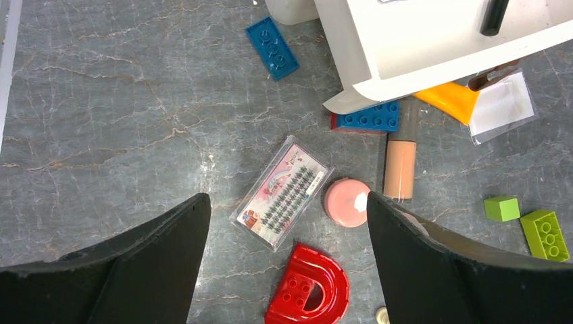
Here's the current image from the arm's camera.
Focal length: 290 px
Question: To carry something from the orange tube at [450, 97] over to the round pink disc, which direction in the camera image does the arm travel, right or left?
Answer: left

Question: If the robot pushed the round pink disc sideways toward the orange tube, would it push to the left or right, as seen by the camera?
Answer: right

